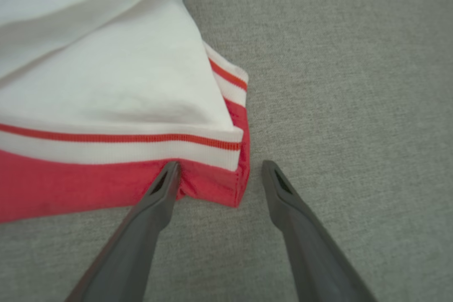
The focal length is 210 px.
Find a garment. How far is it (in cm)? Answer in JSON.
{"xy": [62, 139], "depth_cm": 9.0}
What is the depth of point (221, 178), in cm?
9.3
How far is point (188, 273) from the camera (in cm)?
9.2
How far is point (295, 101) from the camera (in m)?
0.113
